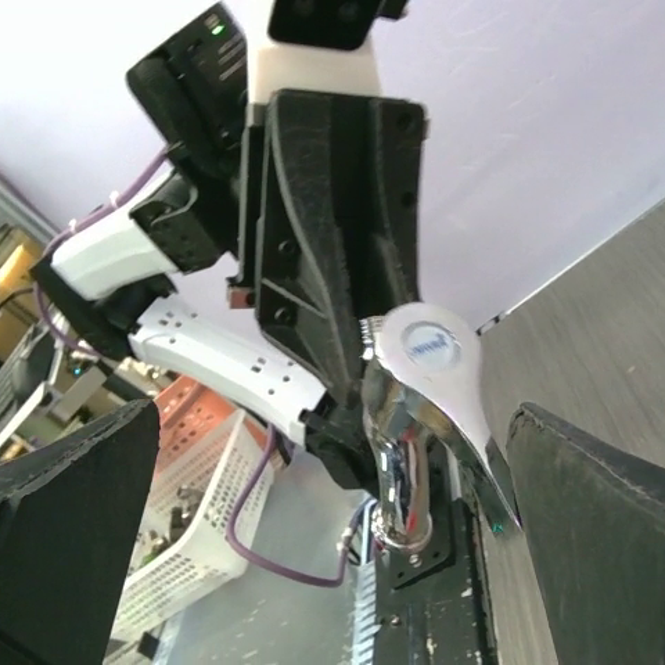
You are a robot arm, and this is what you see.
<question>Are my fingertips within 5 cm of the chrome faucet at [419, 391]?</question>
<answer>Yep.</answer>
